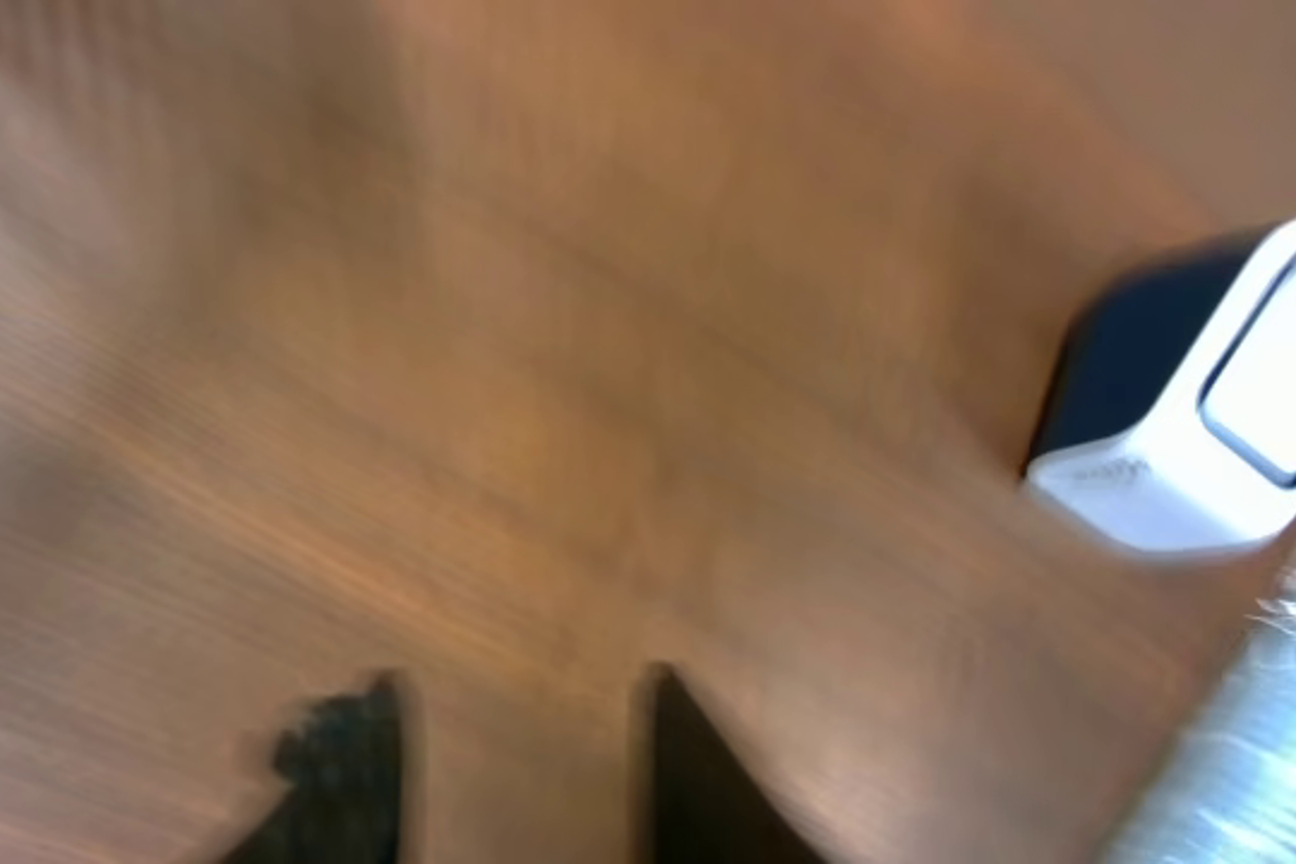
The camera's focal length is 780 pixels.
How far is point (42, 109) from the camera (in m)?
0.237
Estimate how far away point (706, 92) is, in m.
0.323
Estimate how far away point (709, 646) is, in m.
0.287
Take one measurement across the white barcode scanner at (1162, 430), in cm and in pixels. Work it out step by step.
Actual size ≈ 12.5 cm
Edge pixels: (1162, 267), (1162, 553)
Apparent size = 553 - 267 = 286 px
